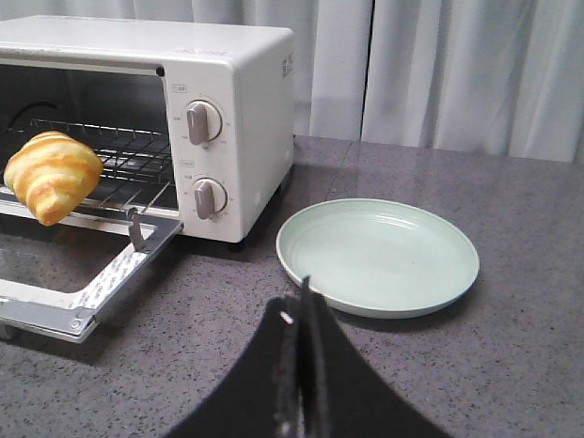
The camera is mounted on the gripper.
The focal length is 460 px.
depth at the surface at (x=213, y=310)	418 millimetres
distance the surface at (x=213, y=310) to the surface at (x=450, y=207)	344 millimetres
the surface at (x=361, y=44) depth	727 millimetres
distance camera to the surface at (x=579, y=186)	660 millimetres
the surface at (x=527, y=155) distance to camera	749 millimetres
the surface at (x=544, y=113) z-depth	710 millimetres
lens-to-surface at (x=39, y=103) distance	612 millimetres
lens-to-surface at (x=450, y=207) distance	600 millimetres
